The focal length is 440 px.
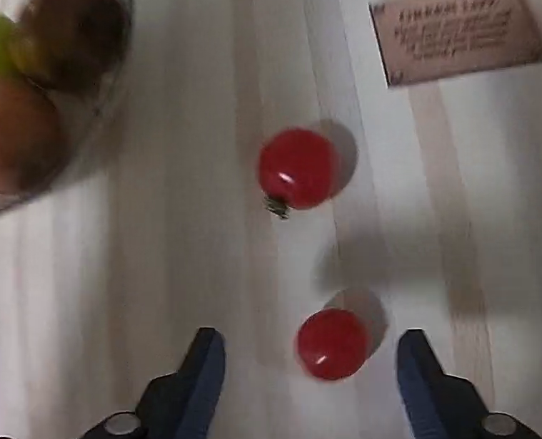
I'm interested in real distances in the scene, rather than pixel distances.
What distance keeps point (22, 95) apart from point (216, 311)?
5.88 inches

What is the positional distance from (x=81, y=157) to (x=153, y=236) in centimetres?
7.7

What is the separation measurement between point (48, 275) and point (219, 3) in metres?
0.183

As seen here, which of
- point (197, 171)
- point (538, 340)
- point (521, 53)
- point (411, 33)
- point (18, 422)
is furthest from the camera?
point (18, 422)

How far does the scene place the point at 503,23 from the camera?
0.163 m

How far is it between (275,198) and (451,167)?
0.070 metres

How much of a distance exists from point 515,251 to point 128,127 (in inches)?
7.84

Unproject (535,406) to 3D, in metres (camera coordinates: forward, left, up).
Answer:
(0.132, -0.097, -0.070)

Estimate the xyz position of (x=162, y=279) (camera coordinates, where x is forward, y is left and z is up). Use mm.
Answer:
(203, 51, -28)

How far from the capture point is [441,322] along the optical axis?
0.153 metres

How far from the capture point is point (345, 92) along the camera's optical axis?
7.31 inches

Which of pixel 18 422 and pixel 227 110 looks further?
pixel 18 422

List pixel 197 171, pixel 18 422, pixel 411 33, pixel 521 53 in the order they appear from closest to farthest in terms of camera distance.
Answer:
1. pixel 521 53
2. pixel 411 33
3. pixel 197 171
4. pixel 18 422

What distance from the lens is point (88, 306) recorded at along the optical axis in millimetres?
219

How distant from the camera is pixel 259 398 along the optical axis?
0.571ft

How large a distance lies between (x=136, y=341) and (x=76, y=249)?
2.60 inches

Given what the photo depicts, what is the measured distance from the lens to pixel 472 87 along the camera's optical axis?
16.5 cm

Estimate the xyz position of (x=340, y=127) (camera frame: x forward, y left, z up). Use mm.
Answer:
(184, -29, 39)

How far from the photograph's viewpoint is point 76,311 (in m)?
0.222

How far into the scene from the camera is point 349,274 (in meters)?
0.170

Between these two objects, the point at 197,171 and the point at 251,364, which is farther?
the point at 197,171

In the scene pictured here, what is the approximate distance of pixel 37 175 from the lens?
8.25 inches

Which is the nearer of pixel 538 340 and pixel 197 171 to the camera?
pixel 538 340
